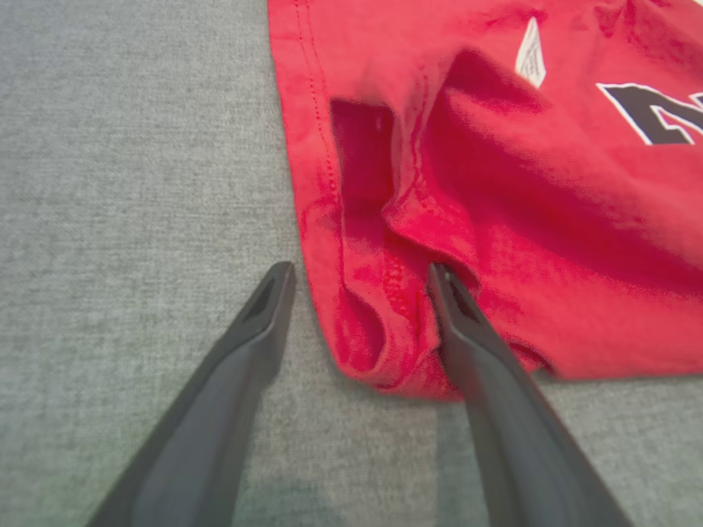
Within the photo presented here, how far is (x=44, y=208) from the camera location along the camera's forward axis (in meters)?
0.094

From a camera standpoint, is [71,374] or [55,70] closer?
[71,374]

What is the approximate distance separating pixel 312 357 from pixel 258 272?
26 millimetres

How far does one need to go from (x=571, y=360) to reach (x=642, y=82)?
0.511ft

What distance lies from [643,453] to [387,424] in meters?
0.065

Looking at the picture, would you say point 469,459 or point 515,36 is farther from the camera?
point 515,36

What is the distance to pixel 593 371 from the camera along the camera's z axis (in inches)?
3.61

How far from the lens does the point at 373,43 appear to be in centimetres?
14.7

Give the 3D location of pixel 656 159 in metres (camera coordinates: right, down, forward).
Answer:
(0.116, -0.040, 0.135)

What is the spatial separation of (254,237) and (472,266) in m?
0.058

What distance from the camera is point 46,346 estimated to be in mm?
79

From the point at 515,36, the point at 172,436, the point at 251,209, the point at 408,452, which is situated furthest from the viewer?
the point at 515,36

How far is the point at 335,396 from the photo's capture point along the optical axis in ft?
0.275

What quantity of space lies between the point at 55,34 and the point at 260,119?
0.091 m

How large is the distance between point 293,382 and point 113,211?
2.61 inches

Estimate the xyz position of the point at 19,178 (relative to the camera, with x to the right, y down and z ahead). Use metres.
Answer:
(-0.092, -0.024, 0.097)

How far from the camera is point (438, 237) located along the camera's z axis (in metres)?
0.097

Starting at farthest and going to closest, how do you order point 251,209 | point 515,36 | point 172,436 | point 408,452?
point 515,36 → point 251,209 → point 408,452 → point 172,436

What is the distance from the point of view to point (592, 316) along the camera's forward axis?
94 mm

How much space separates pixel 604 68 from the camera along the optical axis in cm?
16.6

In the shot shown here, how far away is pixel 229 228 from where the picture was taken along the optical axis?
0.099 metres

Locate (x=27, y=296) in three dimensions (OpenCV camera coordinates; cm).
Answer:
(-7.6, 0.8, 8.3)
